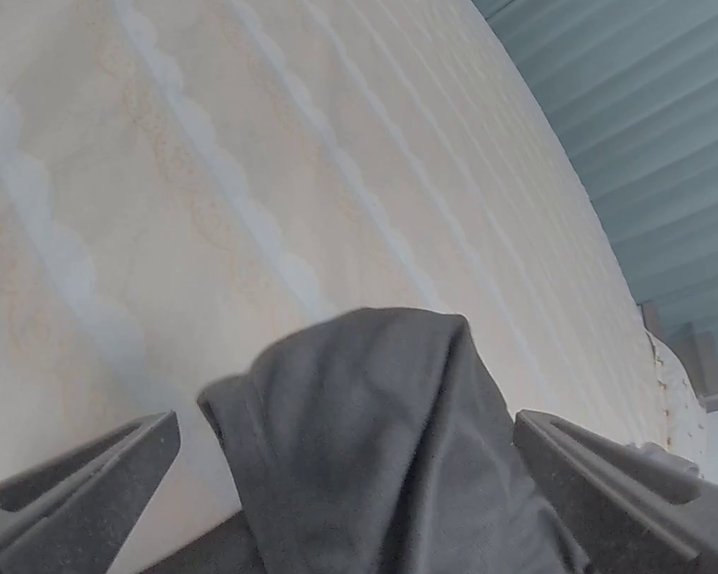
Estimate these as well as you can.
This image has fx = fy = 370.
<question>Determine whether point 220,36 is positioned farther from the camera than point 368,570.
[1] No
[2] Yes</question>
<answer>2</answer>
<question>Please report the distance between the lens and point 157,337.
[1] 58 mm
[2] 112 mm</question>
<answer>2</answer>
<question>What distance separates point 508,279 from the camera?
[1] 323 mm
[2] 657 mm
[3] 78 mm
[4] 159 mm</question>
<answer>1</answer>
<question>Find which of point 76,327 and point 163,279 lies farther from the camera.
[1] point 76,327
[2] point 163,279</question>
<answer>2</answer>
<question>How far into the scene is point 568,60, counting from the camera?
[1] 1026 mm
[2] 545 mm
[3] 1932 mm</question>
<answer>1</answer>
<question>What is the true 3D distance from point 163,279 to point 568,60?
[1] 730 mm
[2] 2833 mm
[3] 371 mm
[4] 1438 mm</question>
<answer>4</answer>
